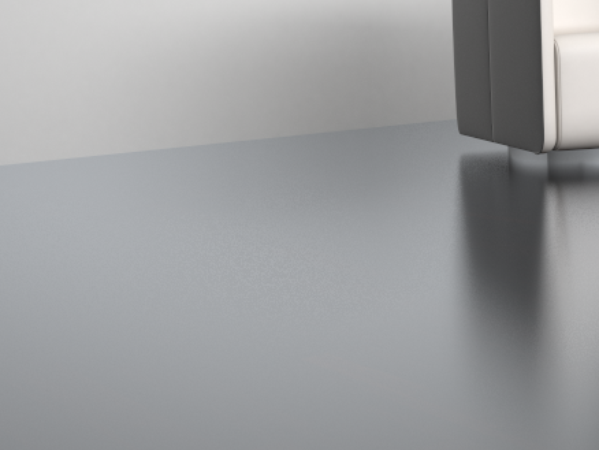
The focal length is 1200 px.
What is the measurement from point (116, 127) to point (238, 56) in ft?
2.01

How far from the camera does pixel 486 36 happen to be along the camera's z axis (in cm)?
378

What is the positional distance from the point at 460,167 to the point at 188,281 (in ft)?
5.51

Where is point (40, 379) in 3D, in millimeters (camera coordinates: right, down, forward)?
(-323, 192, 1515)

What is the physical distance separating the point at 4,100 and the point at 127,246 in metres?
2.13

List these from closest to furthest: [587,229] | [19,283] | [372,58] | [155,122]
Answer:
[19,283] < [587,229] < [155,122] < [372,58]

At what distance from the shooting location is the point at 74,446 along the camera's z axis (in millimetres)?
1254

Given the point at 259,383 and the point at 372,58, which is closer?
the point at 259,383

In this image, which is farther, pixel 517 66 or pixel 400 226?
pixel 517 66

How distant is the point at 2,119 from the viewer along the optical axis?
14.5ft

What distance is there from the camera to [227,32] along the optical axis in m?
4.90

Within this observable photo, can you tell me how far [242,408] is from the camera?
4.44ft

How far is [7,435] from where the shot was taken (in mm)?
1301

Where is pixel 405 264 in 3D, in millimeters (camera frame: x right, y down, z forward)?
(188, 69, 2136)

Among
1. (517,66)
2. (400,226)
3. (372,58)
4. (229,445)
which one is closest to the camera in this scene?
(229,445)

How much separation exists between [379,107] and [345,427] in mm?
4163

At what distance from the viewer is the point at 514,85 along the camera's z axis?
354 cm

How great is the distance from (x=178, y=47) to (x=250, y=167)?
1067 mm

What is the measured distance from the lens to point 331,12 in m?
5.16

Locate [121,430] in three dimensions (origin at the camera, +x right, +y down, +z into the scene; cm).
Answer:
(-19, 22, 130)

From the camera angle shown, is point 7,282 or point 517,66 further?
point 517,66

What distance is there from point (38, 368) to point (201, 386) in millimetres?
250

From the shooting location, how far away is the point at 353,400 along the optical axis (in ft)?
4.46
